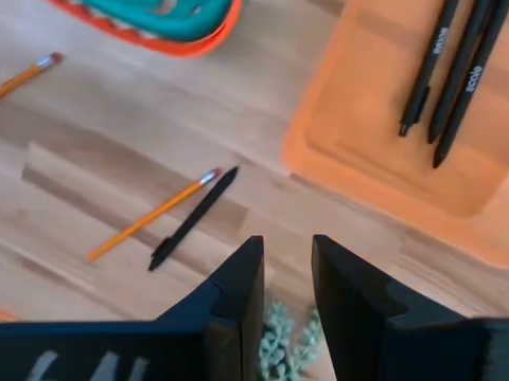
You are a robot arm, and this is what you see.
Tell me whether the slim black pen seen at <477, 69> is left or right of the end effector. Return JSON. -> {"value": "right"}
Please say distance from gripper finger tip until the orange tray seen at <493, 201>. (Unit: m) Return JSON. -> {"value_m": 0.259}
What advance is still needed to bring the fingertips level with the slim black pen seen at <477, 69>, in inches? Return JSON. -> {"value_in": 6.8}
